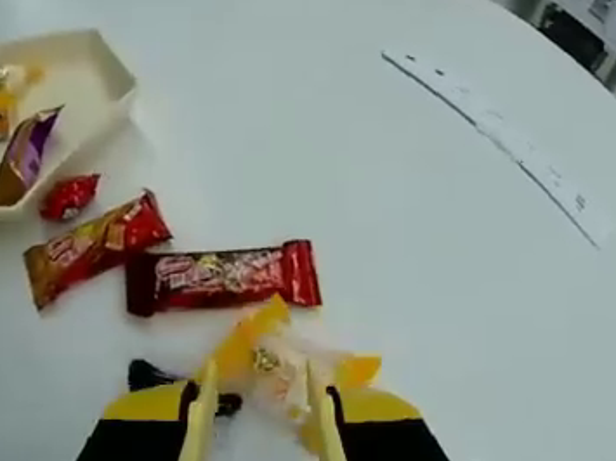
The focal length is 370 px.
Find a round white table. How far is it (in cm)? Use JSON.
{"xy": [445, 271], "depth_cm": 20.4}
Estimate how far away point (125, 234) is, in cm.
18.2
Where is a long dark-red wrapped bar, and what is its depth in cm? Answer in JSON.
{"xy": [222, 276], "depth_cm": 17.5}
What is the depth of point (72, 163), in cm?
19.9
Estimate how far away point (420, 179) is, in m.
0.244
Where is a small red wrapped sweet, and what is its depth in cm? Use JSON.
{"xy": [70, 198], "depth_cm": 18.8}
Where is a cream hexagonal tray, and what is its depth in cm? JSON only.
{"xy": [106, 66], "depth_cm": 25.1}
